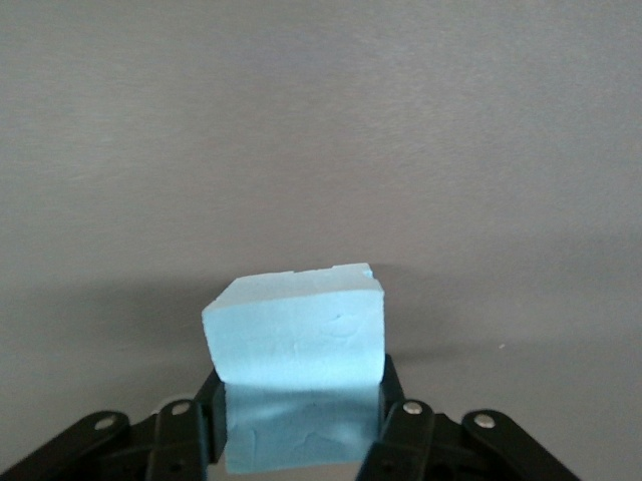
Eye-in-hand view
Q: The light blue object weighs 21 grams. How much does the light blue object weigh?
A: It weighs 21 grams.
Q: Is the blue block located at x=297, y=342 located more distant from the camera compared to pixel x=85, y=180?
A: Nope.
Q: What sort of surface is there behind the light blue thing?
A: It is a plain, smooth grey surface with some soft shadows on it.
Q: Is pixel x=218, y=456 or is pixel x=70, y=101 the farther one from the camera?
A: Pixel x=70, y=101.
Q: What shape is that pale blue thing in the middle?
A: It is a chunky block with flat faces and slightly rough edges.
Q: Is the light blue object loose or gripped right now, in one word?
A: Gripped
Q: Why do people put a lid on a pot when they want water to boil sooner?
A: To keep the heat in
